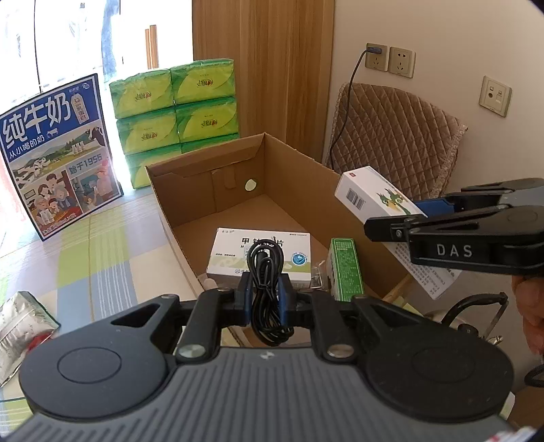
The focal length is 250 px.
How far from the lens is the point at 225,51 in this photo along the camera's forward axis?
0.53 m

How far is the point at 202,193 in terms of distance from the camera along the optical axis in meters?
0.42

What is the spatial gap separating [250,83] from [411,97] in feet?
1.47

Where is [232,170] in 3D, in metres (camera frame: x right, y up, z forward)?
(-0.059, 0.078, 0.424)

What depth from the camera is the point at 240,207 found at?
0.47m

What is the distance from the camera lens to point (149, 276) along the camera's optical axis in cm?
34.3

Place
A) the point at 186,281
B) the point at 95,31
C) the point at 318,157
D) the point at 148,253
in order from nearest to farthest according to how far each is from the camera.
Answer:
1. the point at 186,281
2. the point at 148,253
3. the point at 318,157
4. the point at 95,31

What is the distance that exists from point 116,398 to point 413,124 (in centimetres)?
74.9

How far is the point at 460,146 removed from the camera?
52.1 cm

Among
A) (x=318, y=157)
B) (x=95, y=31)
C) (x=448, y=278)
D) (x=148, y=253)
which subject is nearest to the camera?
(x=448, y=278)

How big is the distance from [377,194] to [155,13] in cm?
94.7

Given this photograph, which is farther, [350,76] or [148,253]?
[350,76]

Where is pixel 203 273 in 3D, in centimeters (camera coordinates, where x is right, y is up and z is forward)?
(-9.2, -8.2, 35.2)

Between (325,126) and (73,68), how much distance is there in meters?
1.68

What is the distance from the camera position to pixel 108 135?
420 millimetres

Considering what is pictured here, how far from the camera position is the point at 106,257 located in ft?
1.19

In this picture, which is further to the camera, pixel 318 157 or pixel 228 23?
pixel 318 157

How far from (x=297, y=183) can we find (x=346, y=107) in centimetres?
48.5

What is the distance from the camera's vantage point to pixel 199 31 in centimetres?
46.4

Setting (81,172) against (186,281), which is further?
(81,172)

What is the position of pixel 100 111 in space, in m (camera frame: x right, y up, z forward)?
(-0.319, 0.201, 0.378)

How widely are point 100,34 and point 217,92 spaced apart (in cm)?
172.1

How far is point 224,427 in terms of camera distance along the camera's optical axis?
0.04m
